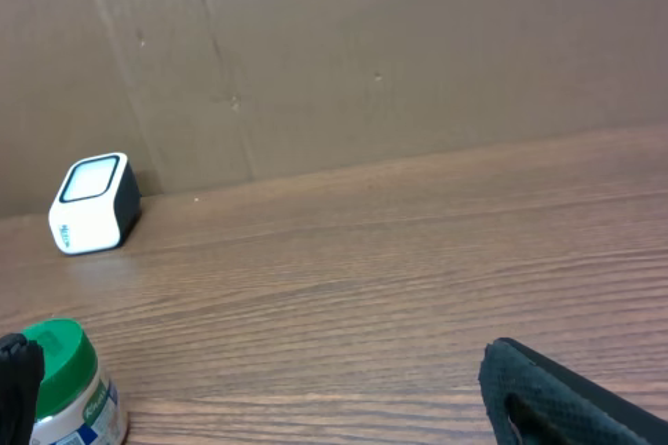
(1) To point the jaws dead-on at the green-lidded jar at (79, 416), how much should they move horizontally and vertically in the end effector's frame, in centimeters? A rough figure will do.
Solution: Left 11 cm and down 16 cm
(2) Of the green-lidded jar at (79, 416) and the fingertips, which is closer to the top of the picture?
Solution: The fingertips
